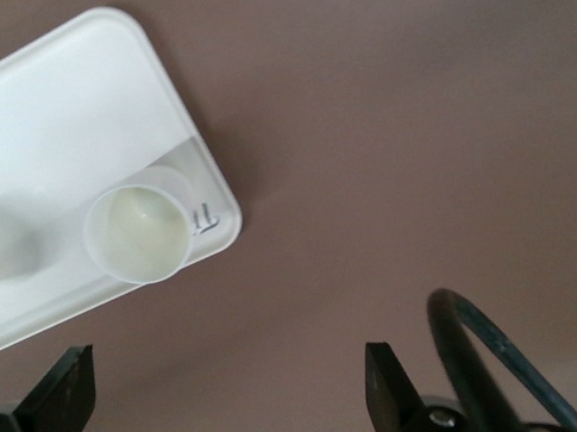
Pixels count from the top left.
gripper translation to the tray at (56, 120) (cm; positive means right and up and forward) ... (-15, 9, 22)
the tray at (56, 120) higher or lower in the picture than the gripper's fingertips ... higher
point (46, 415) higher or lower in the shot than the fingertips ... lower
